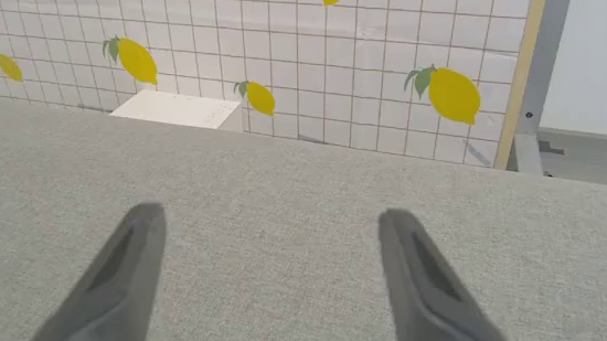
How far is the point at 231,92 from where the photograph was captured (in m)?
1.016

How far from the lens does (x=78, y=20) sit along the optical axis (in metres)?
1.032

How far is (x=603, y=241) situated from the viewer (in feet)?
1.130

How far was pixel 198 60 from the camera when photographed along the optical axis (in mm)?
1000

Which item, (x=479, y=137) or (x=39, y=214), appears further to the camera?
(x=479, y=137)

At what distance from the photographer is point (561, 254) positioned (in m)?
0.332

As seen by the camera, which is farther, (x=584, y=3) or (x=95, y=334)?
(x=584, y=3)

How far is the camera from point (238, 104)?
3.354ft

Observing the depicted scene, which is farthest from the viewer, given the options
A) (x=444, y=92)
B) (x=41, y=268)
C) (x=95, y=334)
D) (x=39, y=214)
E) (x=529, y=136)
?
(x=529, y=136)

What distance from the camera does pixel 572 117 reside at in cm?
104.4

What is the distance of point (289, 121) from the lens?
100.8cm

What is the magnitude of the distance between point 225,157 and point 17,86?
0.962 meters

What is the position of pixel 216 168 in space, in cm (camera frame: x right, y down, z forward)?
(-6.5, -0.2, 40.7)

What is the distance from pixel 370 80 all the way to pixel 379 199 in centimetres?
57.6

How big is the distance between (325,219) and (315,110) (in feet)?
2.124

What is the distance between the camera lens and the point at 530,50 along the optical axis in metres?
0.826

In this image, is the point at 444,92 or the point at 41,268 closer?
the point at 41,268

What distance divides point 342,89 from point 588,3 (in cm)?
42.5

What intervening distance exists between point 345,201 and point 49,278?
0.193 m

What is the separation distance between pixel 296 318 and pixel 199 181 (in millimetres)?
147

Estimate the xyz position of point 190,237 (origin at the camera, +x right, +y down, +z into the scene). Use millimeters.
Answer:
(-69, 42, 332)

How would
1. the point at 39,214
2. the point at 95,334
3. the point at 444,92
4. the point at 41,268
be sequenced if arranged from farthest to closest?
the point at 444,92, the point at 39,214, the point at 41,268, the point at 95,334

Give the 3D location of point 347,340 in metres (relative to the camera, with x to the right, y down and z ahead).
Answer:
(0.021, 0.083, 0.268)
